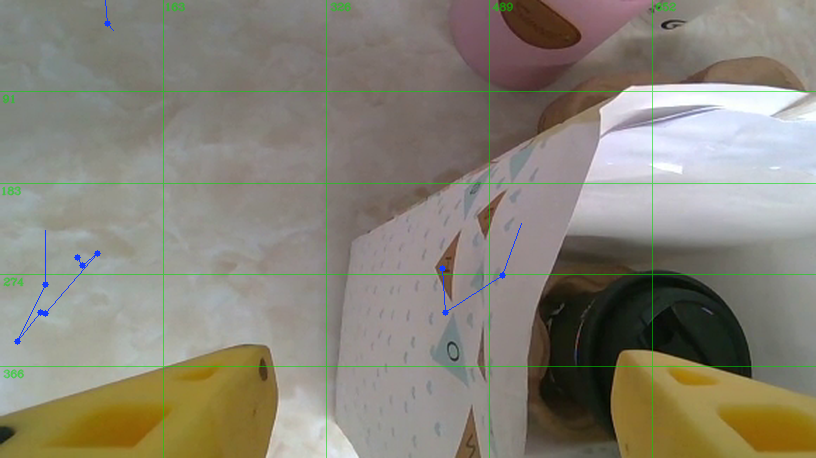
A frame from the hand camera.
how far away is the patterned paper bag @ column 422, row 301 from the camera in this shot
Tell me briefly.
Approximately 166 mm.
